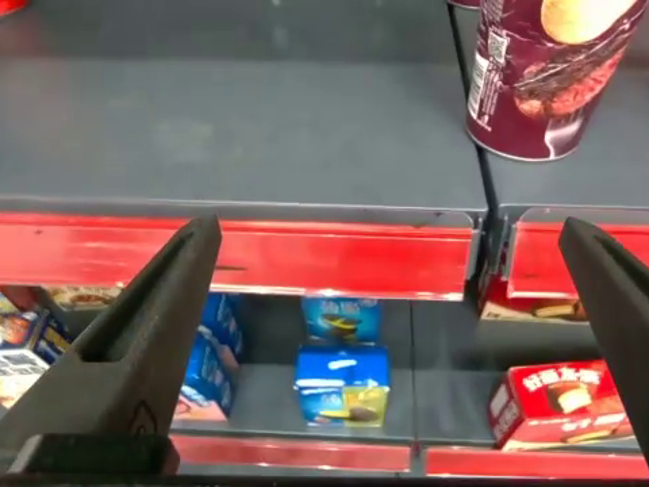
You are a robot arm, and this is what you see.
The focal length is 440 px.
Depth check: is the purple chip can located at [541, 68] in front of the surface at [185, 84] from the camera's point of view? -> yes
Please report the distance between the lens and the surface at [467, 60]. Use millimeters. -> I'd say 309 mm.
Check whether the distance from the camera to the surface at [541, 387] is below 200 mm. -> no
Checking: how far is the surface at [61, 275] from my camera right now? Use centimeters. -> Estimated at 25.8 cm.
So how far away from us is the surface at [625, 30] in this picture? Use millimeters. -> Maybe 182 mm.
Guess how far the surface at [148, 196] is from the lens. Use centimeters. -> 24.3 cm or so.
